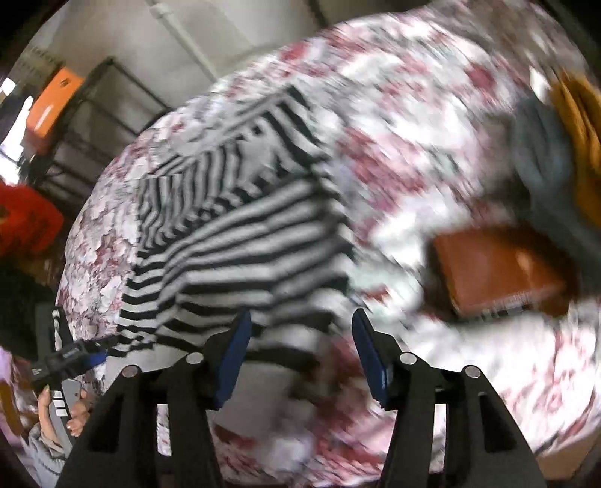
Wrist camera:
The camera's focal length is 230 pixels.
What's the z-distance of the spot at 295,141 from the camera, in centimetres? Return JSON.
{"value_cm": 23.5}
Could you tell me how far apart the spot at 336,183 and the spot at 353,83 really are, in centimetres? Return JSON.
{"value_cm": 17.8}
closer to camera: the spot at 259,173 or the spot at 230,100? Return JSON.
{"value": "spot at 259,173"}
Which one is deeper in the image, the spot at 353,83 or the spot at 127,255? Return JSON.
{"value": "spot at 127,255"}
Can you tell me whether the spot at 216,205 or the spot at 336,183 is closer to the camera? Return JSON.
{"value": "spot at 336,183"}
